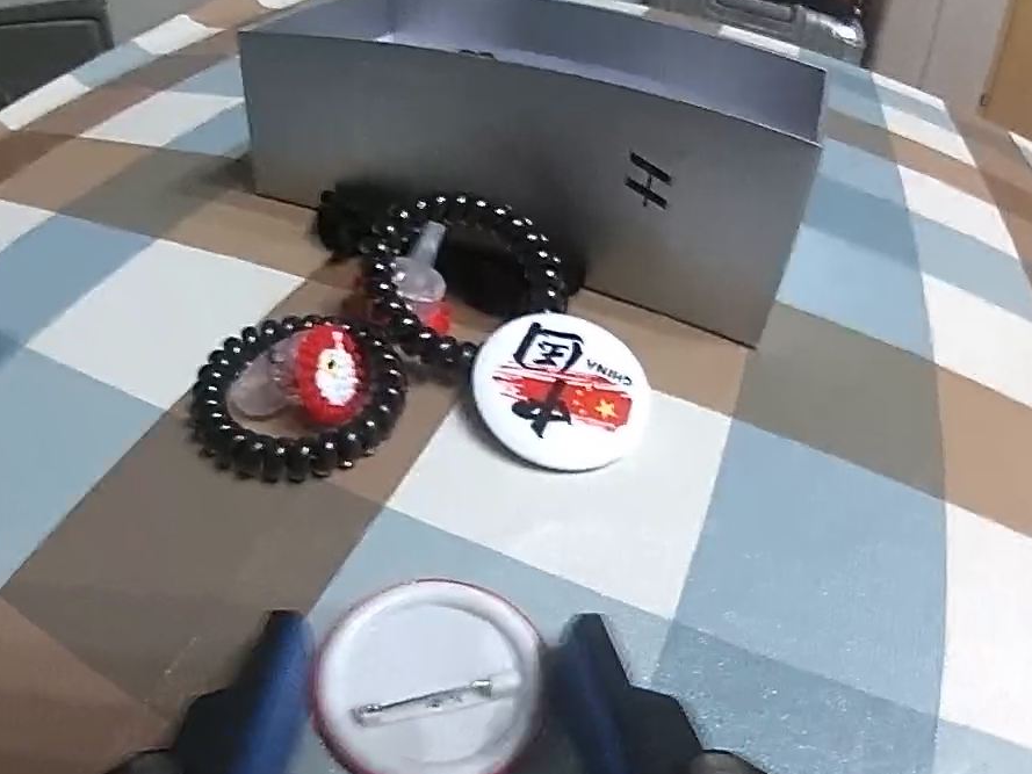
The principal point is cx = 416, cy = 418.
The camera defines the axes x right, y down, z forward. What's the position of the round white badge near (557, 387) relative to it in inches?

(1.1, -0.5, 6.4)

